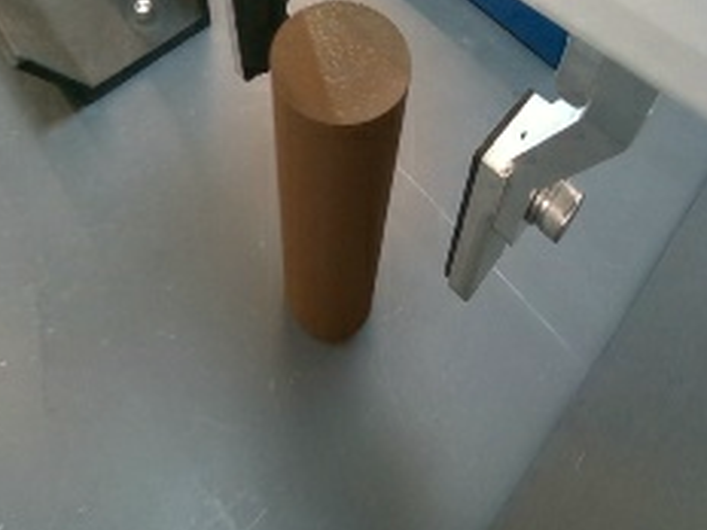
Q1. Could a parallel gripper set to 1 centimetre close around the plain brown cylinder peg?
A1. No

